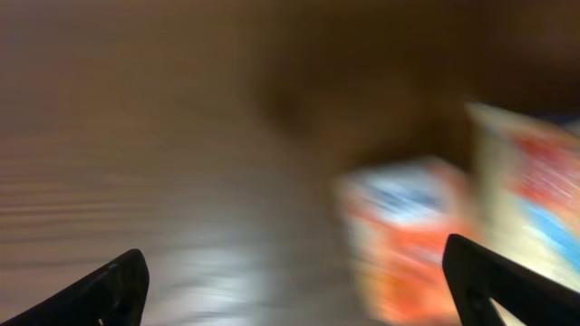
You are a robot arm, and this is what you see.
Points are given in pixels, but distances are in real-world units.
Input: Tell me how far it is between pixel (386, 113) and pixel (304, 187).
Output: 0.062 metres
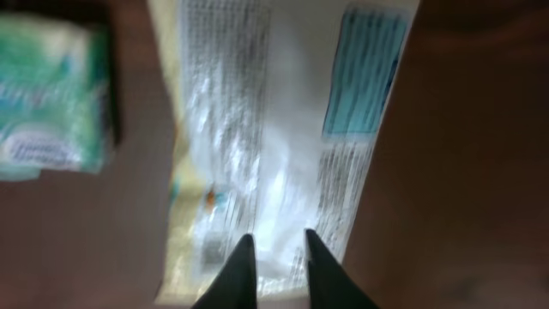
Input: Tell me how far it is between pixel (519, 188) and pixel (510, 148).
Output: 0.037 metres
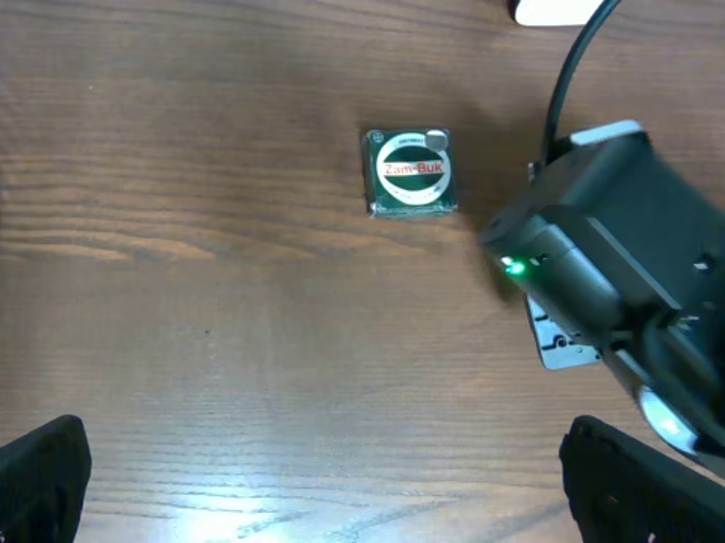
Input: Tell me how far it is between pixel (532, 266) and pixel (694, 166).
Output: 0.341 metres
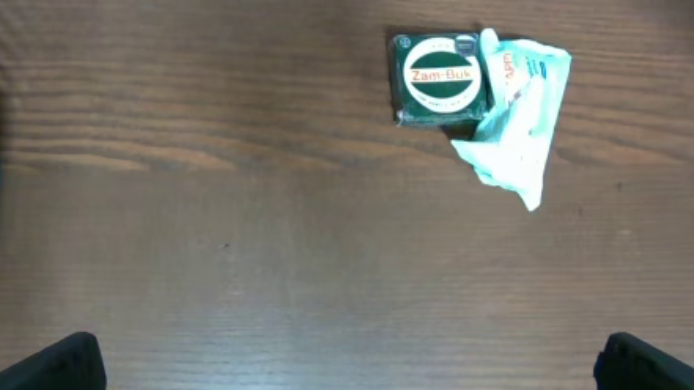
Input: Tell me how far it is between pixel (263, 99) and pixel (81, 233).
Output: 0.156 metres
